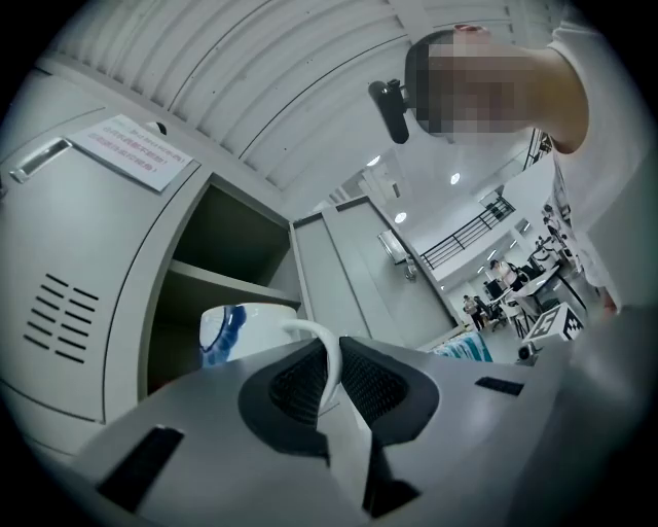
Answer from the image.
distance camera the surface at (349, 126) Estimated at 106.2 centimetres.
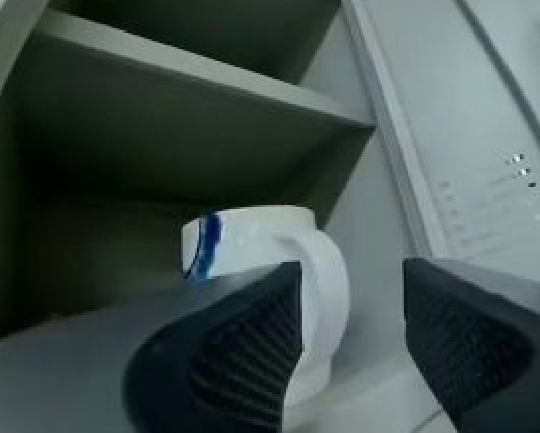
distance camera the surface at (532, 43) Estimated at 14.8 centimetres.
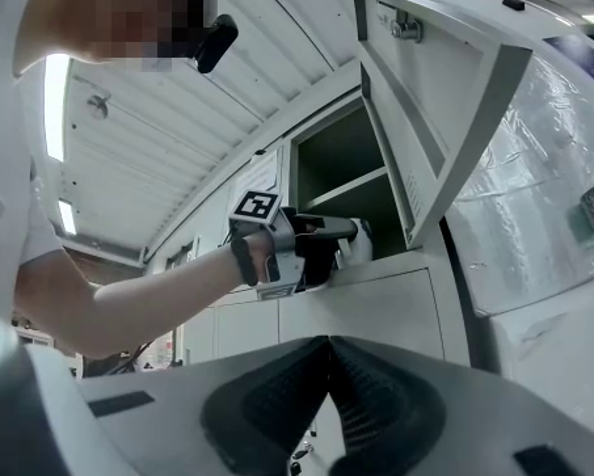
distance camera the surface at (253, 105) Estimated at 145.6 centimetres.
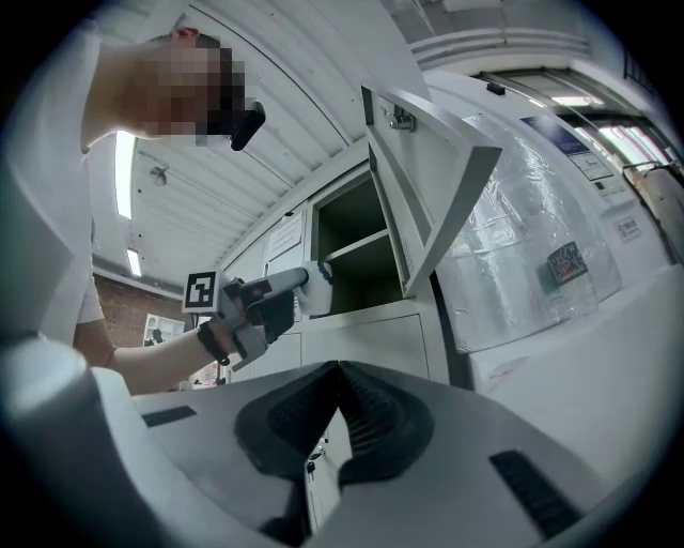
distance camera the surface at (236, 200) Estimated at 158.2 centimetres.
